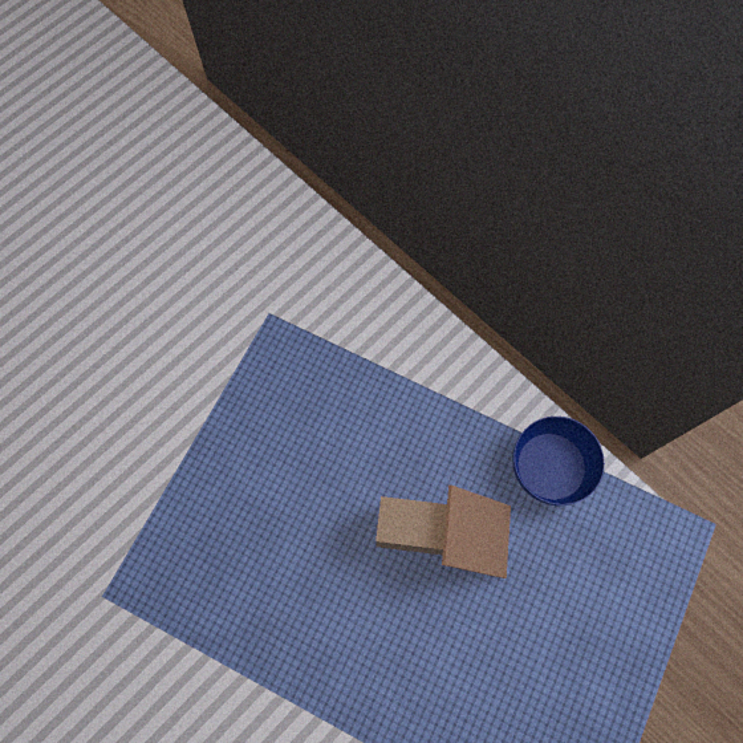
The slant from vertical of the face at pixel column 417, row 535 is 90 deg.
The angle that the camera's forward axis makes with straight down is 18 deg.
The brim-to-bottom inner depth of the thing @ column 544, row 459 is 38 millimetres.
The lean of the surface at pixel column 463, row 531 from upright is 41 deg.
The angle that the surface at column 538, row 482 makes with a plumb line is 90 deg.
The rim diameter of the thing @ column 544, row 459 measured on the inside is 97 millimetres.
